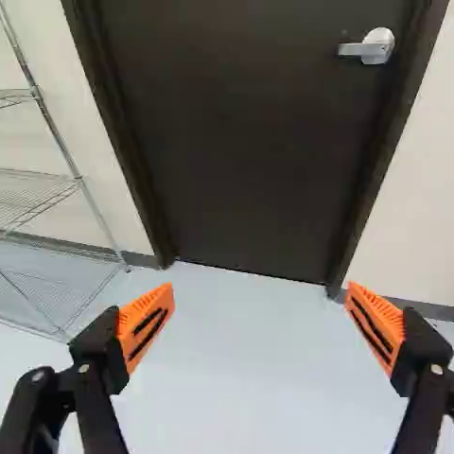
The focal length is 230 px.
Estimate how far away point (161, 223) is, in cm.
118.6
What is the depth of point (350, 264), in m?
1.005
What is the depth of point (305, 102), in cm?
67.4
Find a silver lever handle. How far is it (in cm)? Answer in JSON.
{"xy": [375, 51], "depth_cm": 53.6}
